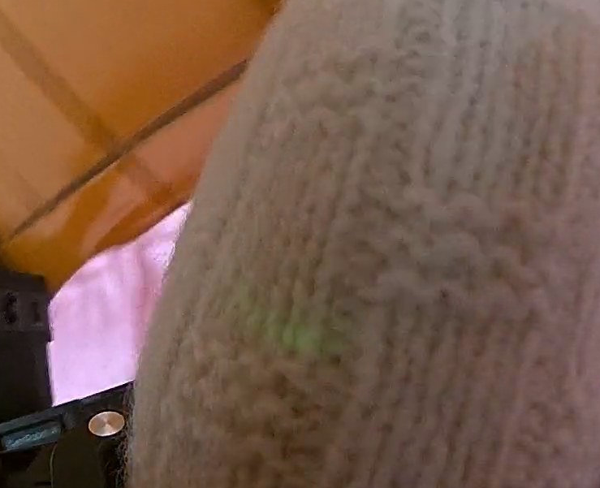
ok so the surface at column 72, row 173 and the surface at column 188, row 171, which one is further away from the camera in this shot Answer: It's the surface at column 72, row 173.
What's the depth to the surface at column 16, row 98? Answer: It's about 72 cm away.
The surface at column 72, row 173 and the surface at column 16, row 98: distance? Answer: Straight line: 17 cm.
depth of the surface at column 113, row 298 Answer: Around 68 cm.
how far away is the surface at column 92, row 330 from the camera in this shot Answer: I'd estimate 67 cm.
